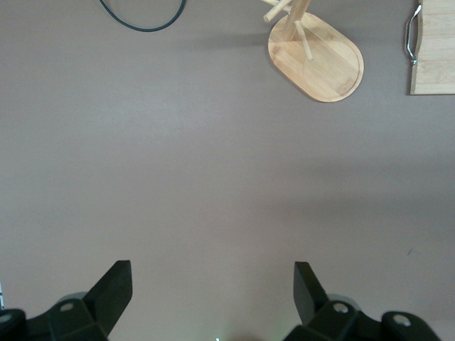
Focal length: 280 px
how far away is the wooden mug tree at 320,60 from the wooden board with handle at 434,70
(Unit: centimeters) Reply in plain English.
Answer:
The segment joining the wooden board with handle at 434,70 and the wooden mug tree at 320,60 has a length of 23.3 cm.
